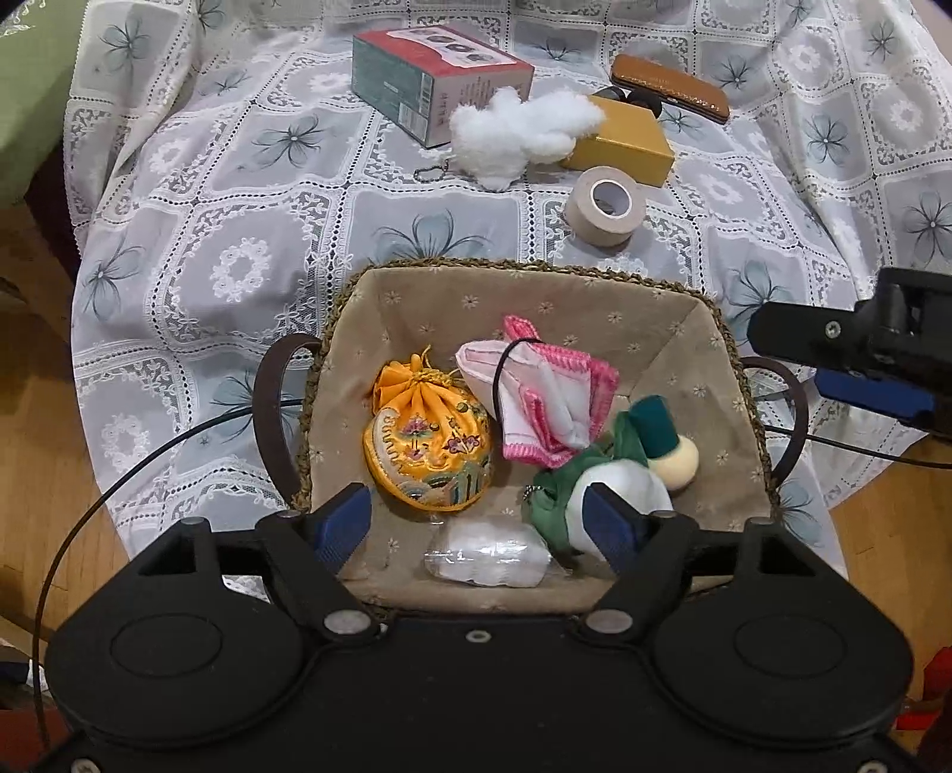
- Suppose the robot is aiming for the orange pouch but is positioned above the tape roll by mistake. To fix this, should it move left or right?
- left
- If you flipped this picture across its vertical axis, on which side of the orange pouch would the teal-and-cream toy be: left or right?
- left
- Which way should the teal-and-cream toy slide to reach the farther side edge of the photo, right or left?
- left
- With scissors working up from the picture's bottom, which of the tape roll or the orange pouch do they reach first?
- the orange pouch
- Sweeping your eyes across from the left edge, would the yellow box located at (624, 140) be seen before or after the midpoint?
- after
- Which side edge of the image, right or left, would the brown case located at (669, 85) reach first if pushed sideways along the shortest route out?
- right
